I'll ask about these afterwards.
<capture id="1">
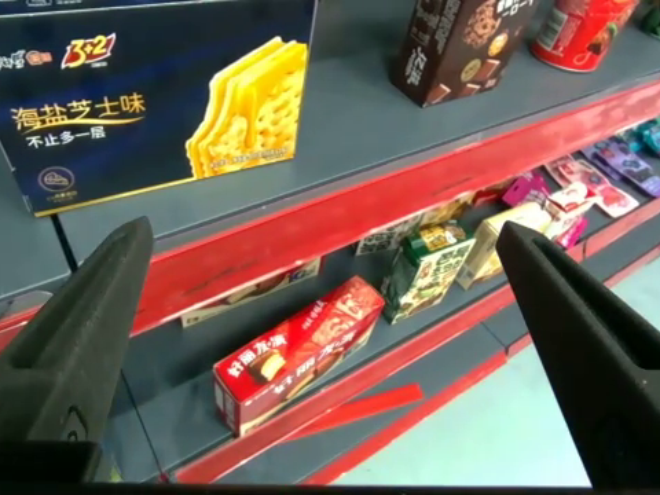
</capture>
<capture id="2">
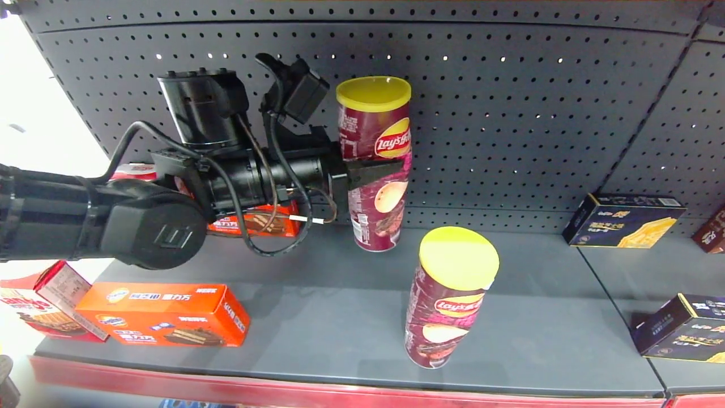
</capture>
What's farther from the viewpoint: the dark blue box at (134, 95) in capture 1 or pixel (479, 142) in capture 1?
Pixel (479, 142) in capture 1
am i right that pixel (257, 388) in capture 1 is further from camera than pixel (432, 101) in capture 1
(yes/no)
Yes
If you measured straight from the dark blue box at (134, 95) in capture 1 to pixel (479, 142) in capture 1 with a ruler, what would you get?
24.2 centimeters
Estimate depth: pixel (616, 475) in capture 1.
8.3 centimeters
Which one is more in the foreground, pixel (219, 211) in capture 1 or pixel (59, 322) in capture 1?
Pixel (59, 322) in capture 1
